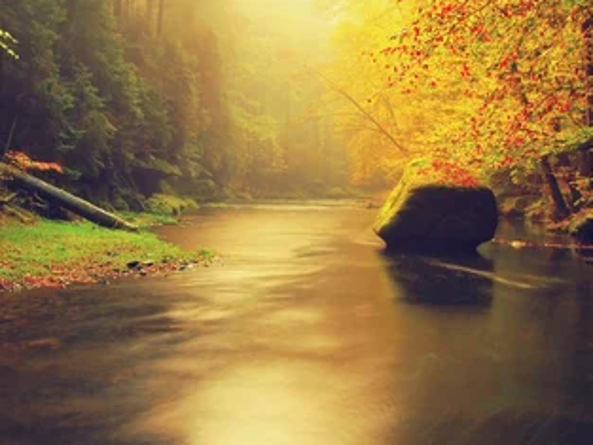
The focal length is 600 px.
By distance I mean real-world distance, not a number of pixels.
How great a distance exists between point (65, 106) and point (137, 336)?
14425mm

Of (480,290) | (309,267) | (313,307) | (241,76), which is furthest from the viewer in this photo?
(241,76)

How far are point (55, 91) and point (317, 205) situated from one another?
1004 inches

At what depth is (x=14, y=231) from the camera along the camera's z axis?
562 inches

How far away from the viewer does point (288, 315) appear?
9.28 meters

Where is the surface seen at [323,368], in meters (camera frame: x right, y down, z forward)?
(0.29, 1.64, 6.78)

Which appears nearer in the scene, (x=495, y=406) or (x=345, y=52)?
(x=495, y=406)

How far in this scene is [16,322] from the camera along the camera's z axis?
305 inches

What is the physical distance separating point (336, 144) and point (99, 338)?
59.6 metres

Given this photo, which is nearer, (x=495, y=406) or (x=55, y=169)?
(x=495, y=406)

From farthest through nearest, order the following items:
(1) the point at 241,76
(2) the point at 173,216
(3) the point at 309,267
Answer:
(1) the point at 241,76, (2) the point at 173,216, (3) the point at 309,267

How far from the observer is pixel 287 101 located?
65.2 metres

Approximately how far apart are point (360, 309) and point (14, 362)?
5.39 meters

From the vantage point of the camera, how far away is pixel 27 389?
18.4ft

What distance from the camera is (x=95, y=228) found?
56.1 ft

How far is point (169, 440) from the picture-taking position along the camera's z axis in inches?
188

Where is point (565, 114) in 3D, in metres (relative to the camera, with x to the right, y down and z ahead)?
(5.91, -2.38, 13.69)

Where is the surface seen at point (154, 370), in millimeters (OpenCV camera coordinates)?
(-1547, 1602, 6443)

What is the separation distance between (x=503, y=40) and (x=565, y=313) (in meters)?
4.76

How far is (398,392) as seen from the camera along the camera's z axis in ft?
19.8

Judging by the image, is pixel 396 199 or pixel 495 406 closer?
pixel 495 406

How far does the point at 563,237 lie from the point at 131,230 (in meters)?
13.9

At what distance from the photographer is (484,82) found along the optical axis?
43.3 ft
